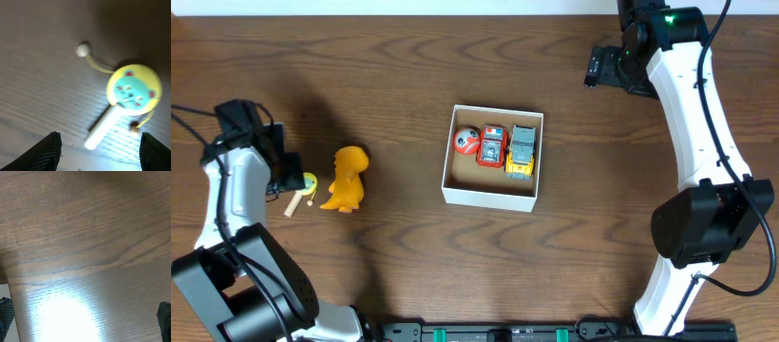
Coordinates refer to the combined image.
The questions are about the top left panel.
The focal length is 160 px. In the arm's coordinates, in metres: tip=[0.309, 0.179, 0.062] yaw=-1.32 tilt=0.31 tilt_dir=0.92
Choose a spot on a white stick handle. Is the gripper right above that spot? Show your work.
White stick handle: at (104, 127)
Going straight down, the gripper lands at: (109, 105)
Offset right in the picture: about -0.004 m
Offset up in the picture: about -0.025 m
Picture right, in the arm's axes = (cos(yaw), sin(yaw)) = (cos(-1.32), sin(-1.32)) = (0.248, -0.969)
Picture up, in the arm's axes = (-sin(yaw), cos(yaw)) = (0.969, 0.248)
Move = offset right * picture right + offset up * picture up = -0.004 * (0.248, -0.969) + (-0.025) * (0.969, 0.248) = (-0.025, -0.002) m
Target = tip + move = (0.309, 0.179) + (-0.025, -0.002) = (0.284, 0.177) m
Distance to move = sqrt((-0.025)^2 + (-0.002)^2) = 0.025 m
Lined up (within 0.02 m)? 0.025 >= 0.02, so no
